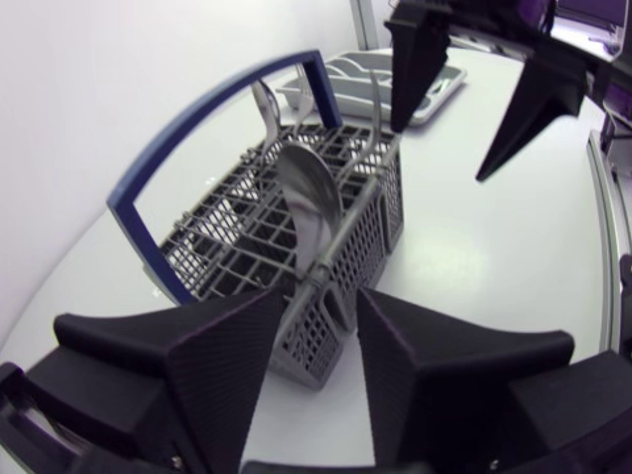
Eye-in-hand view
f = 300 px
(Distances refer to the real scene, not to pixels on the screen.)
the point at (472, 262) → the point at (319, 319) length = 18.4 cm
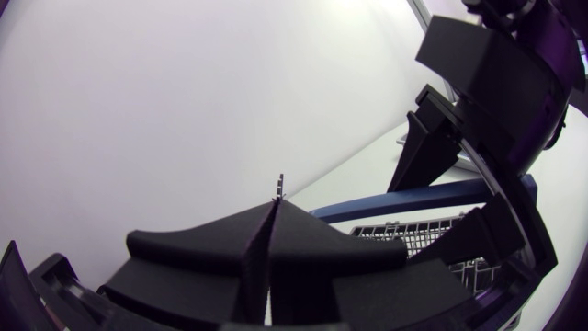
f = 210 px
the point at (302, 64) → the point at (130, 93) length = 65.8 cm
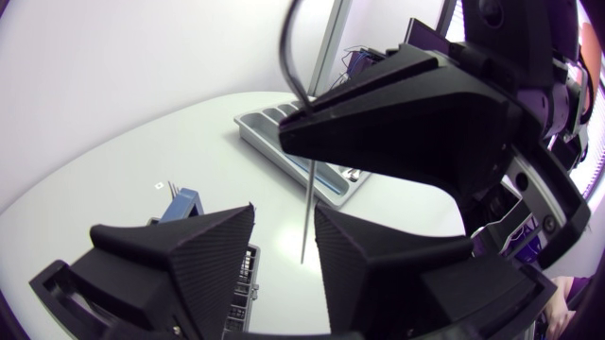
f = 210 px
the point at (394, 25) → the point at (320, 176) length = 188.6 cm
